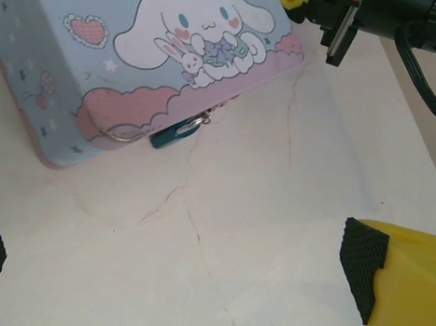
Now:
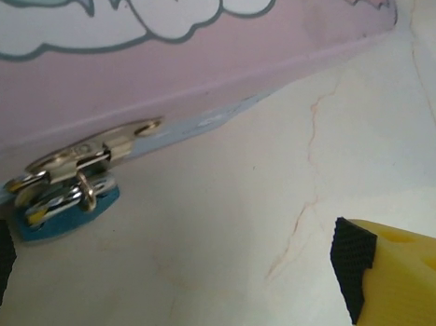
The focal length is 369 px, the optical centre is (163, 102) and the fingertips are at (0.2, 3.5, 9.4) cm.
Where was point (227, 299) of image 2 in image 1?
[113, 226]
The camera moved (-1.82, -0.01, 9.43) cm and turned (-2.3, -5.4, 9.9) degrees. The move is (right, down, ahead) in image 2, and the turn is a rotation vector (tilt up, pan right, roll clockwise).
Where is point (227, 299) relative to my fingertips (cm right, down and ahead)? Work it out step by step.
In image 1: (113, 226)
Lens distortion: small
Corrected for the turn = (113, 226) rotated by (2.3, 5.4, -9.9) degrees = (169, 213)
Parallax in y = 213 − 299 = -86 px
Pixels from centre = 213 − 102 = 111 px
Depth = (focal length × move down − pixels from centre × move ahead) / parallax = (369 × (-0.01) − 111 × 9.43) / (-86) = (-3.69 − 1046.73) / (-86) = -1050.42 / (-86) = 12.2 cm
Right of the camera = (x − centre x) × depth / focal length = (227 − 163) × 12.2 / 369 = 2.1 cm
Down from the camera = (y − centre y) × depth / focal length = (299 − 102) × 12.2 / 369 = 6.5 cm
Offset = (right, down, depth) − fingertips = (2.1, 6.5, 12.2) − (0.2, 3.5, 9.4) = (1.9, 3.0, 2.8) cm
Would closing now pinch that exact spot? no
